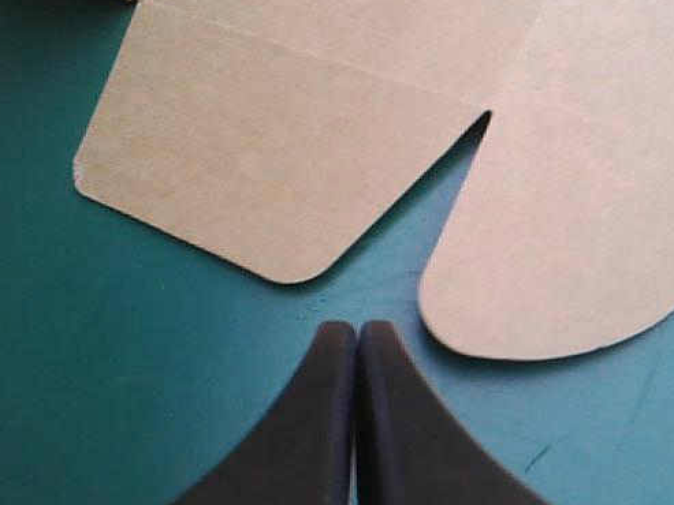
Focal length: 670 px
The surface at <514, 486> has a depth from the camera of 7.4 centimetres.
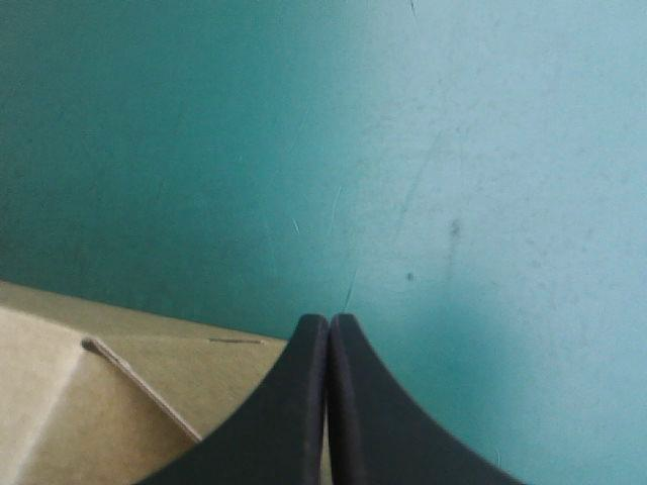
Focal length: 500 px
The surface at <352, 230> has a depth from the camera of 30.7 centimetres.
